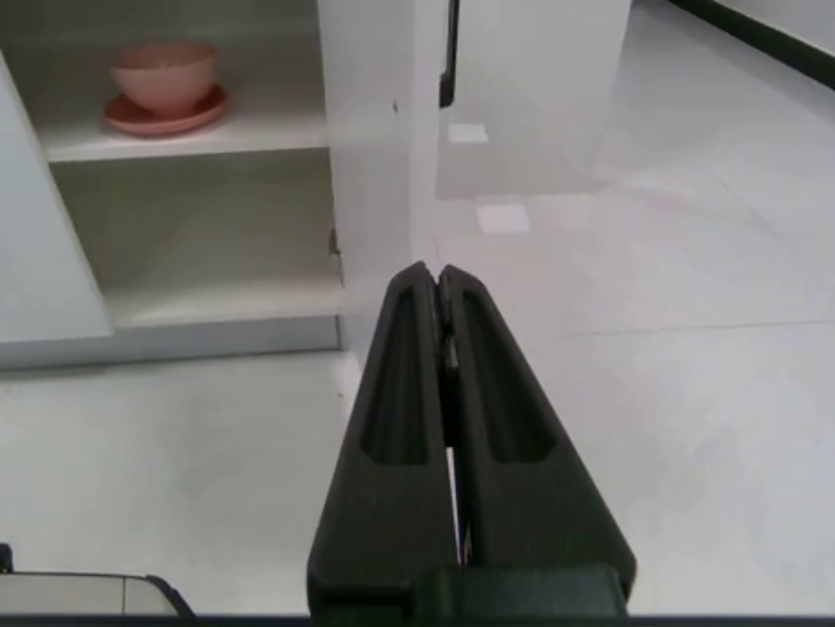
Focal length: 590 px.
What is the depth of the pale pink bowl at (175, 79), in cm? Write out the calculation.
Actual size ≈ 12.6 cm
Edge pixels: (115, 79), (215, 79)
Size in pixels = 215 - 115 = 100 px
Depth = focal length · actual size / size in pixels = 590 · 12.6 / 100 = 74.3 cm
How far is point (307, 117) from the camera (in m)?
0.791
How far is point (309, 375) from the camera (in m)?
0.975
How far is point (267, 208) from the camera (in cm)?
112.5
